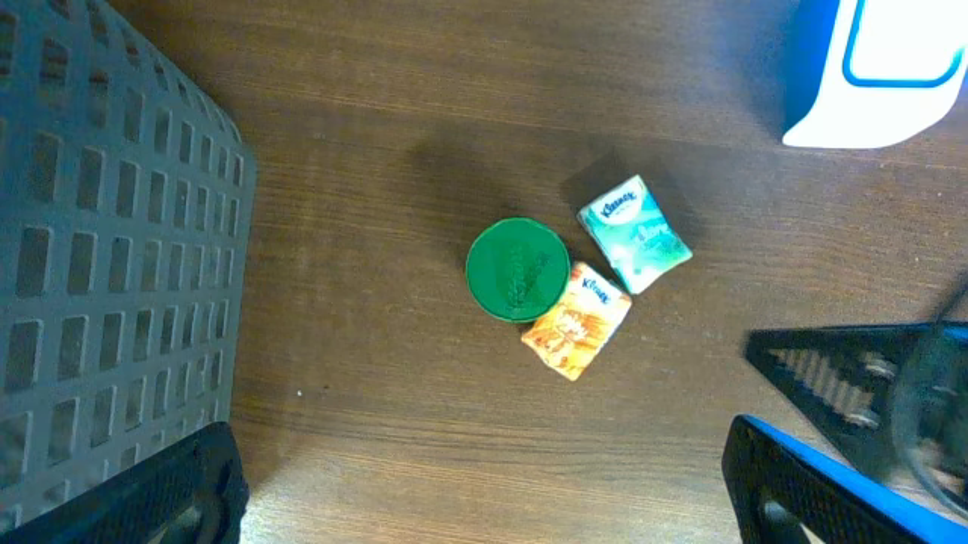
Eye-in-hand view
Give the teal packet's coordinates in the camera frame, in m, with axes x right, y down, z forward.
[0.101, -0.039, 0.361]
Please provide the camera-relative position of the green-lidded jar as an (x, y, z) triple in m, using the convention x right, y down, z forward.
[0.021, -0.005, 0.310]
